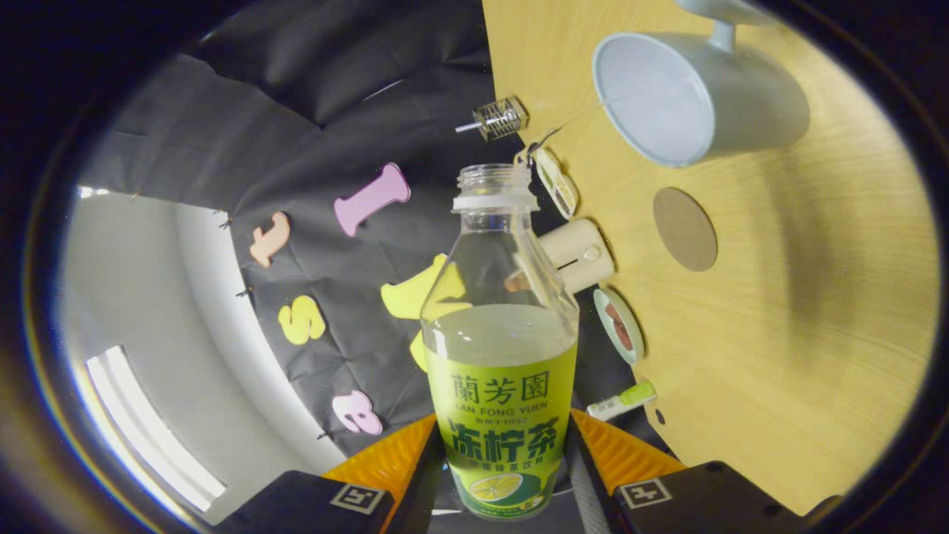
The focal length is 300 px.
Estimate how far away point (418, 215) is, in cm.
84.1
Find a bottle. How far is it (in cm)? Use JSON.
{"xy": [499, 326], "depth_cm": 8.8}
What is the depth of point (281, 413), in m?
1.173
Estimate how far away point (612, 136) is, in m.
0.303
